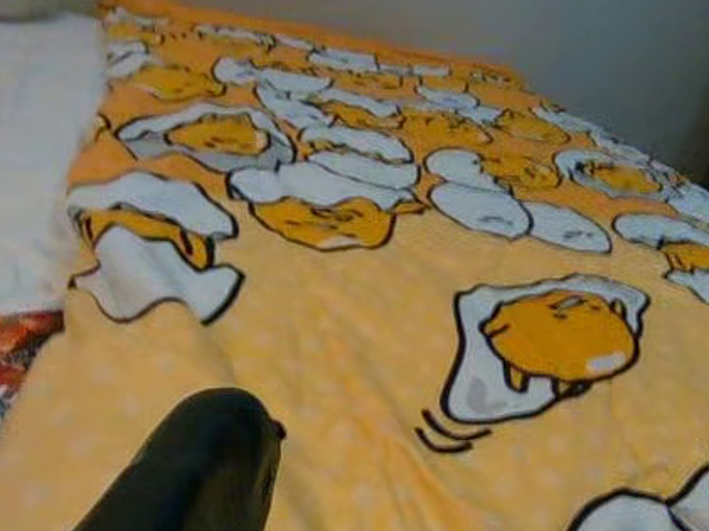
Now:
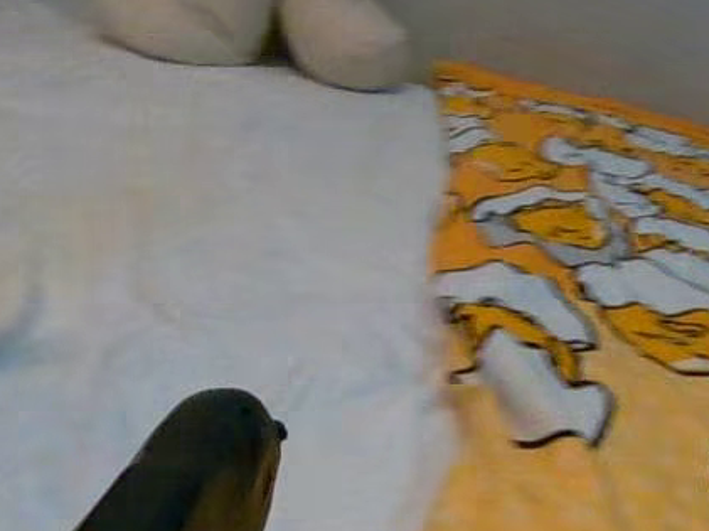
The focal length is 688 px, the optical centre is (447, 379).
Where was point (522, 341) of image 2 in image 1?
[144, 235]
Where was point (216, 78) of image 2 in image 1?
out of view
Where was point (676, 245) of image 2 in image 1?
[342, 147]
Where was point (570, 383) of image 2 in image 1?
[196, 268]
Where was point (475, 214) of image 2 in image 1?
[127, 133]
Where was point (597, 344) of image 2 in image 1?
[235, 234]
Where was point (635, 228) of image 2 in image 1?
[303, 136]
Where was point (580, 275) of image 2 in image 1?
[232, 179]
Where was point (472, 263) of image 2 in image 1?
[109, 175]
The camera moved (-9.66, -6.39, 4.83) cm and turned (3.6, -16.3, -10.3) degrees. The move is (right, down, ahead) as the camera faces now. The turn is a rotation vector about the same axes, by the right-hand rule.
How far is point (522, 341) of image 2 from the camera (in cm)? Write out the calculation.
Same point in image 1: (144, 235)
Lens distortion: small
With the camera's turn undone = (144, 235) rotated by (-3.6, 16.3, 10.3) degrees = (382, 258)
Parallax in x = 382 - 522 = -140 px
Pixels from centre = 382 - 447 = -65 px
Depth = (focal length · move right - pixels from centre · move ahead) / parallax = (688 · (-9.66) - (-65) · 4.83) / (-140) = (-6646.08 - (-313.95)) / (-140) = -6332.13 / (-140) = 45.2 cm
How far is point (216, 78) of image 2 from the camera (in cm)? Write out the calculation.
Same point in image 1: out of view, so can't triangulate
Depth ≈ 96.2 cm
